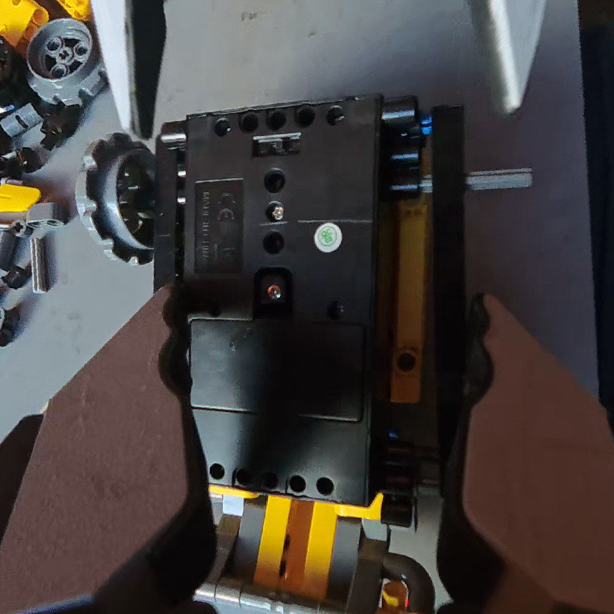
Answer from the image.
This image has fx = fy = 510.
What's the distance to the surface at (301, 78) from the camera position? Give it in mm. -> 220
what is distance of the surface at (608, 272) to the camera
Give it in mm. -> 276
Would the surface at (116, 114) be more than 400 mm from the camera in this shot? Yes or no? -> no
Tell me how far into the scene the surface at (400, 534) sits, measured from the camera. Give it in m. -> 0.168
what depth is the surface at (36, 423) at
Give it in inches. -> 3.5
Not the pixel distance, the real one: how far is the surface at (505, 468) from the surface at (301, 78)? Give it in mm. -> 190
